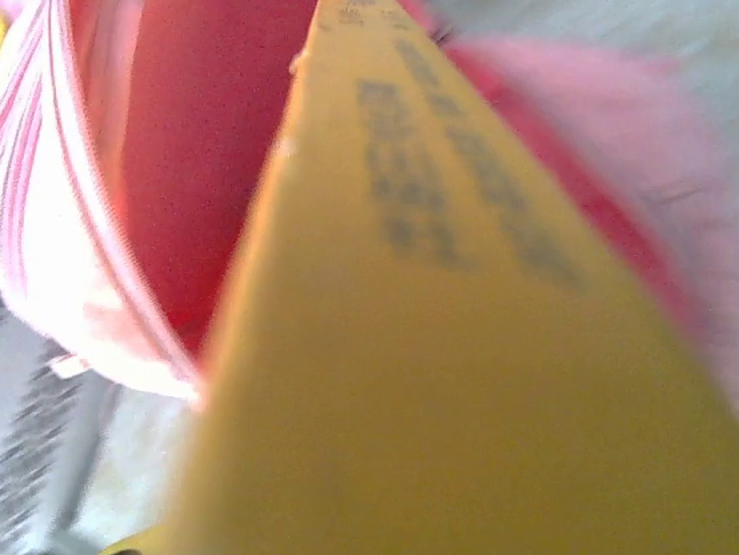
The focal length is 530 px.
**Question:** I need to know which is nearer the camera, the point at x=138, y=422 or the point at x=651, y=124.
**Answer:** The point at x=651, y=124

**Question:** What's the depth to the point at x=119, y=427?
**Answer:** 740mm

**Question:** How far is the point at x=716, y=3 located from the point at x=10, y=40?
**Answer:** 465mm

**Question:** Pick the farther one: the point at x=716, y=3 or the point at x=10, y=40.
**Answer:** The point at x=716, y=3

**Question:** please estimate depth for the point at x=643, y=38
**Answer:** 433mm

